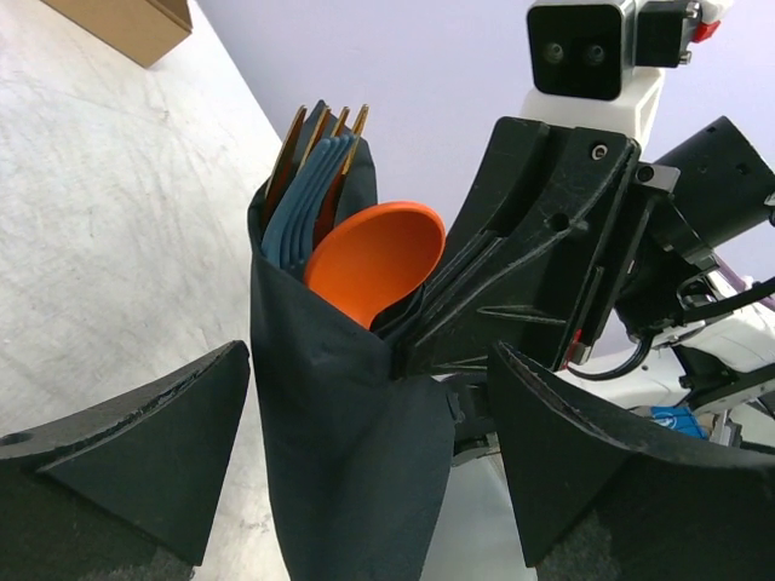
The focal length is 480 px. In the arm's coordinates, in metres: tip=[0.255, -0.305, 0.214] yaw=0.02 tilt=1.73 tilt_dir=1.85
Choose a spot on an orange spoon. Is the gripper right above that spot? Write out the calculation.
Orange spoon: at (385, 248)
Where the gripper would land: (369, 350)
Offset right in the picture ~ -0.029 m, ignoring height (the point only appears right of the landing spot because of the viewpoint)
Offset up in the picture ~ -0.003 m
Picture right, in the arm's axes = (cos(yaw), sin(yaw)) = (cos(0.02), sin(0.02)) = (1.000, 0.020)
Picture up, in the arm's axes = (-sin(yaw), cos(yaw)) = (-0.020, 1.000)
Move = offset right * picture right + offset up * picture up = -0.029 * (1.000, 0.020) + (-0.003) * (-0.020, 1.000) = (-0.029, -0.004) m
Target = tip + move = (0.255, -0.305) + (-0.029, -0.004) = (0.226, -0.309) m
Distance to move = sqrt((-0.029)**2 + (-0.004)**2) = 0.029 m
Lined up (within 0.02 m)? 0.029 >= 0.02, so no
